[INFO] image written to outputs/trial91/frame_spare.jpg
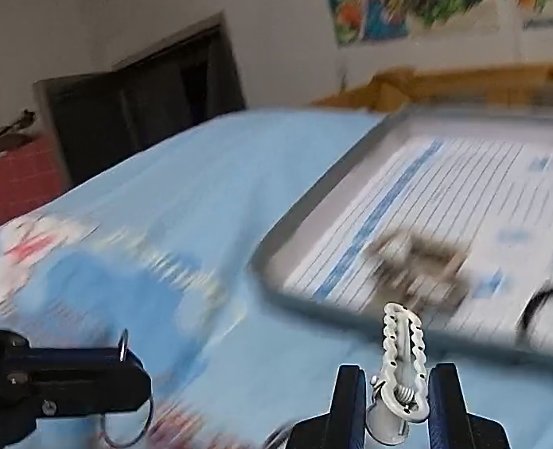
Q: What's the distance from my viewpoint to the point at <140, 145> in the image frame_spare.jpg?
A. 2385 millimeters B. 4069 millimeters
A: A
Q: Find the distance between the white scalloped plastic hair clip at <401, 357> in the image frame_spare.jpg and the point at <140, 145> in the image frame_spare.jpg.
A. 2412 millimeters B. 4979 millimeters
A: A
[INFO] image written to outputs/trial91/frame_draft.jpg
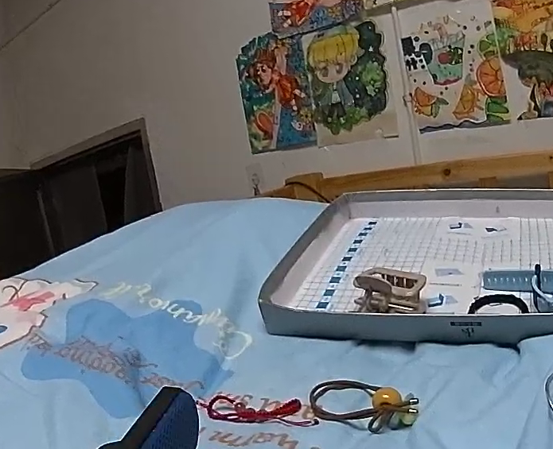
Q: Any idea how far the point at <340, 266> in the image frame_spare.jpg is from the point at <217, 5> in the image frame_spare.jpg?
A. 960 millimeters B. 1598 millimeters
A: B
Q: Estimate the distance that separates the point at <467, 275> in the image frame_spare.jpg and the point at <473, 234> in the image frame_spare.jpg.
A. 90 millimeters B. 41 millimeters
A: B
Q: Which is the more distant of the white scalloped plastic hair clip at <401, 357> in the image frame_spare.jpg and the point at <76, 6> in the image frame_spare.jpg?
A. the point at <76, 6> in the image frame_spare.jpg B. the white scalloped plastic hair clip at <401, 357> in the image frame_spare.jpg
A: A
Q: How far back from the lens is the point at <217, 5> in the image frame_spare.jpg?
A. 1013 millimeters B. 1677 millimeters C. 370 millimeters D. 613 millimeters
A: B
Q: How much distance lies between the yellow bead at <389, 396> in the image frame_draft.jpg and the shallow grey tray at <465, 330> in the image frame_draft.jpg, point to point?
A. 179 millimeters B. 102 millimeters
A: B
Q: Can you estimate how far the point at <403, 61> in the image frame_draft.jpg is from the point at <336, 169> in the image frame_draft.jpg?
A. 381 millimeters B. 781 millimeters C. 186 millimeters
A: A
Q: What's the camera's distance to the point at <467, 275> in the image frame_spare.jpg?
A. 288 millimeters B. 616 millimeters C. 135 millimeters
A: A
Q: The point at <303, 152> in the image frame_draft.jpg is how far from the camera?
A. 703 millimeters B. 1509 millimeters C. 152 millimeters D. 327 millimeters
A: B
